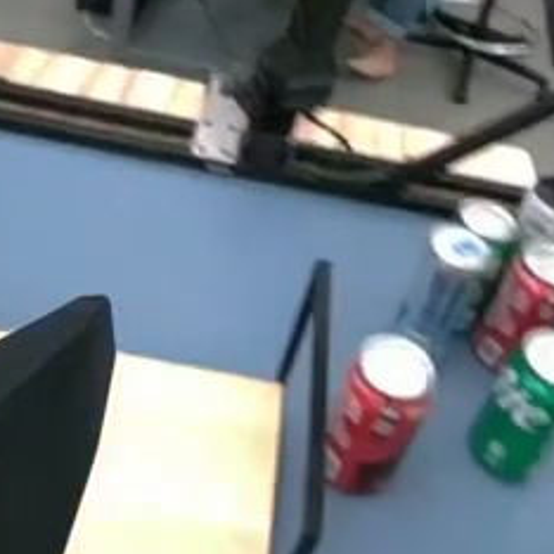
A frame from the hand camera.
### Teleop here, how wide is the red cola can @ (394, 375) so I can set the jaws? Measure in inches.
2.3 in

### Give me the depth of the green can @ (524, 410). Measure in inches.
23.1 in

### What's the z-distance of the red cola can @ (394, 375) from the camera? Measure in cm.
54.5 cm

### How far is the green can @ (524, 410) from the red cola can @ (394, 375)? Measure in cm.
12.0 cm

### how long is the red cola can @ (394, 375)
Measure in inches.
5.1 in

